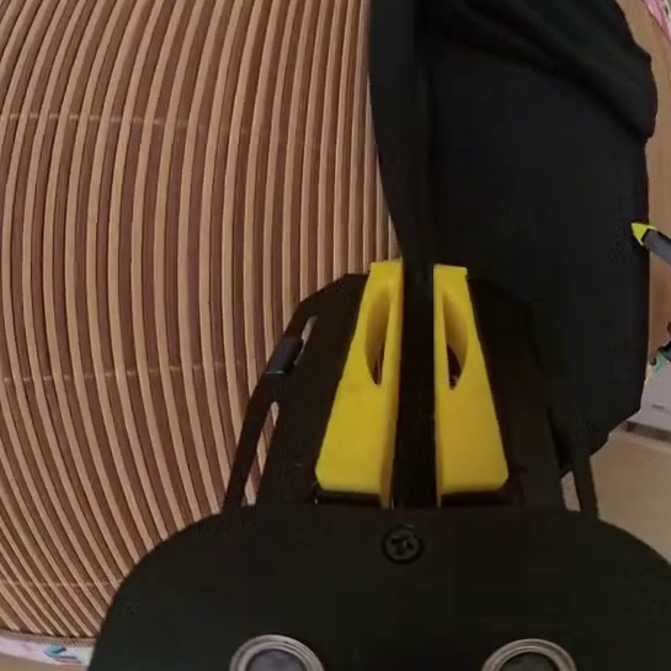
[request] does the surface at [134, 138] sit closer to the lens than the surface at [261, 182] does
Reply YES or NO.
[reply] YES
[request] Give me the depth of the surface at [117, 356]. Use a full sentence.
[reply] The depth of the surface at [117, 356] is 138mm.
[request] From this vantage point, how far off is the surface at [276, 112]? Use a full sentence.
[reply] The surface at [276, 112] has a depth from the camera of 146mm.
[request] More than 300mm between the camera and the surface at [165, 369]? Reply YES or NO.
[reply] NO
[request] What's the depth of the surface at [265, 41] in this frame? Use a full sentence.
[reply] From the lens, the surface at [265, 41] is about 133mm away.
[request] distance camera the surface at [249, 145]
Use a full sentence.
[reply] The scene depth at the surface at [249, 145] is 145mm.
